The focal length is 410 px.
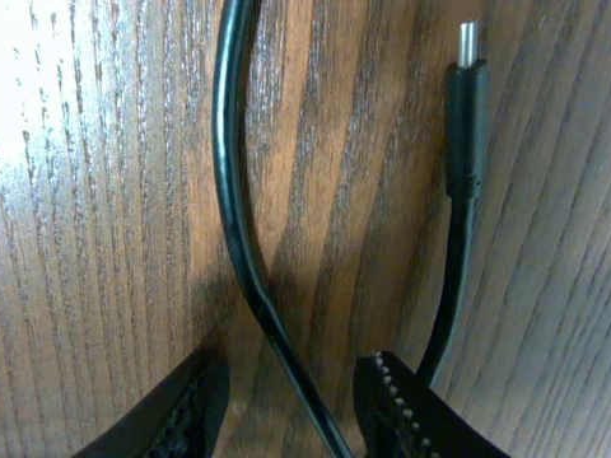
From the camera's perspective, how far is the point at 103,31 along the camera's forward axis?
6.6cm

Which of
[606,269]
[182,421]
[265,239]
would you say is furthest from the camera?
[606,269]

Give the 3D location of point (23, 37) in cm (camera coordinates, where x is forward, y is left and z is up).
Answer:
(6.4, 4.5, 3.1)

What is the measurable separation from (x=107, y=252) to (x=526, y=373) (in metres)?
0.117

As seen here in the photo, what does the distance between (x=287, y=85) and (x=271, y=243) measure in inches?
1.25

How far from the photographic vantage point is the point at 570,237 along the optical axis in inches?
4.15

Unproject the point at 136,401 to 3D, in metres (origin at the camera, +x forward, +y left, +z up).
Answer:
(0.095, 0.039, -0.040)

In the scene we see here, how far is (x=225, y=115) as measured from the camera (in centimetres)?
7.4

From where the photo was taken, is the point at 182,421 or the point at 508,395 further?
the point at 508,395

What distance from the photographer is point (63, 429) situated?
0.306 ft

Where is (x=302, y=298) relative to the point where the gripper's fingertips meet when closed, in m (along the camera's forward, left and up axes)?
(-0.001, -0.003, 0.018)

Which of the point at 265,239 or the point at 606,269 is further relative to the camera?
the point at 606,269

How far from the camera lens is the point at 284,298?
0.093 meters

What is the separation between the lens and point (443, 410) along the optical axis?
0.063 metres

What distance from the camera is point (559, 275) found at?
10.9 cm

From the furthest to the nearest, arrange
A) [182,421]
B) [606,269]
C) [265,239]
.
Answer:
[606,269]
[265,239]
[182,421]

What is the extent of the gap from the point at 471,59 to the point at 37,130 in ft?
0.263

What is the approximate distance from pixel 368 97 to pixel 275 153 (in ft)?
0.069

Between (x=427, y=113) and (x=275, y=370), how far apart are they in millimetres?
68

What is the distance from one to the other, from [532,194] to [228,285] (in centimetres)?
7.3

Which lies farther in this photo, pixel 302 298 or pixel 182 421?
pixel 302 298

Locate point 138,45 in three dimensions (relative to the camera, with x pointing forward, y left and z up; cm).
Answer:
(6.8, 2.8, 3.1)

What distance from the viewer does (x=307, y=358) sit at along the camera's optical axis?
0.100 metres

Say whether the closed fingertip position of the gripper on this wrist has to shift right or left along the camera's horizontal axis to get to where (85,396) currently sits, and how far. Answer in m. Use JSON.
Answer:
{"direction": "left", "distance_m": 0.046}

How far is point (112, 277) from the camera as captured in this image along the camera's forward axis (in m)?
0.083

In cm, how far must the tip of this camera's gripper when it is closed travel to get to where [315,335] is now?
1.1

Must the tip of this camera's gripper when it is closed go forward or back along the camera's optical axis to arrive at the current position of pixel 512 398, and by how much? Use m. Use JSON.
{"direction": "forward", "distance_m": 0.028}
